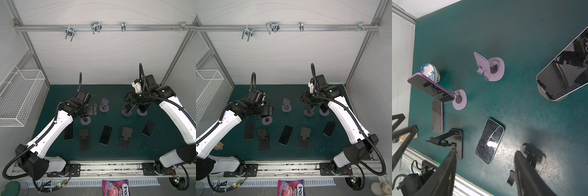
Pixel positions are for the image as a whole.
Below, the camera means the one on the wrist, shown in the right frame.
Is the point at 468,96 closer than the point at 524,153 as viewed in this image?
No

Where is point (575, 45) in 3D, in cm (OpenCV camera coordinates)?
(15.8, -9.1, 21.2)

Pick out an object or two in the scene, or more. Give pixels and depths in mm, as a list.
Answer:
- silver-edged phone (584, 61): 208 mm

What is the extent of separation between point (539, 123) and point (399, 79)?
741 mm

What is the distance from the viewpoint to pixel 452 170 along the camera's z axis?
0.088m

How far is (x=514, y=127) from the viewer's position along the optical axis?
1.233 ft

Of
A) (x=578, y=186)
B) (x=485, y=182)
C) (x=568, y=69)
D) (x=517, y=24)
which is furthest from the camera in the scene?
(x=485, y=182)

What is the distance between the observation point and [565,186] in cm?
31.2

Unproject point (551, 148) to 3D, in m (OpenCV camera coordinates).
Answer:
(0.174, 0.133, 0.328)

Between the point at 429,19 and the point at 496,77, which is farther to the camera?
the point at 429,19

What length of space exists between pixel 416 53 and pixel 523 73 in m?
0.652

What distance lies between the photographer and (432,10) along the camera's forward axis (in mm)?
572

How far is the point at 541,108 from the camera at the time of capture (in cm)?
34.2

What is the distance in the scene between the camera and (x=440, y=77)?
1.777ft

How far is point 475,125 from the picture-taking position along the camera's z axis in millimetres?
443

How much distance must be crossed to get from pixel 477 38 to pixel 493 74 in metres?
0.167

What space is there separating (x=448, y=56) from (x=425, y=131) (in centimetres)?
39.4

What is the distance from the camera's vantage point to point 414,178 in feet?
1.366
